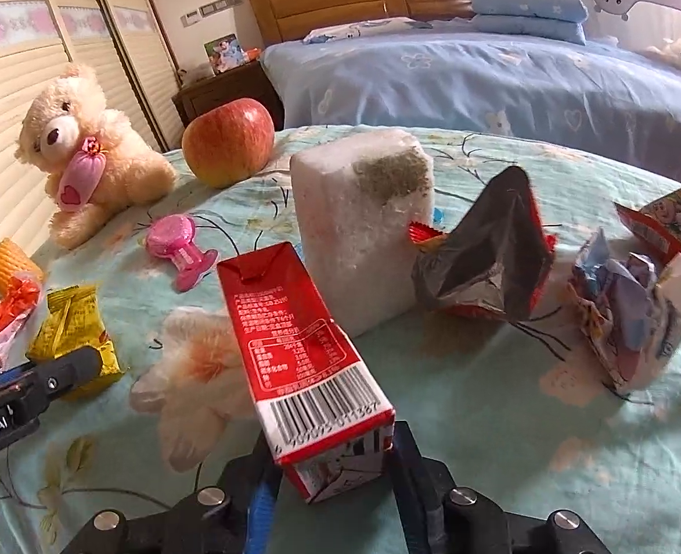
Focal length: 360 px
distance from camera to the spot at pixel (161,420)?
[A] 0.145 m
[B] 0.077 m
A

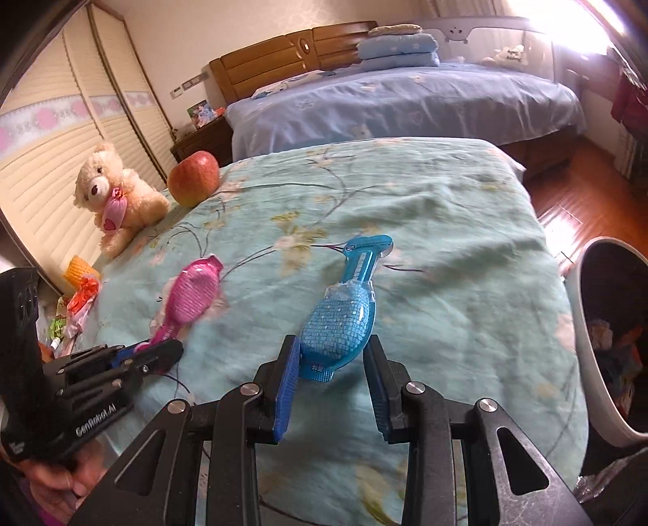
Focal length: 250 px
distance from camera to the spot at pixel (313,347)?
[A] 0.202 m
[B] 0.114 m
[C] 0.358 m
B

